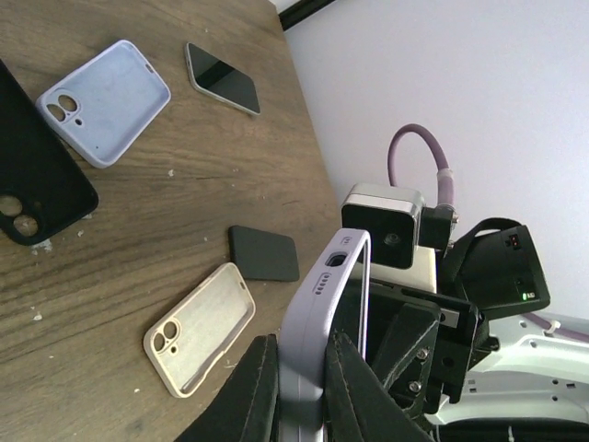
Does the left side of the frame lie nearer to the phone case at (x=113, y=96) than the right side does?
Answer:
yes
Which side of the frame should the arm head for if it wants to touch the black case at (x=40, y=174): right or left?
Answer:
left
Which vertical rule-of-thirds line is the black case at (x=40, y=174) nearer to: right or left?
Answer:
left
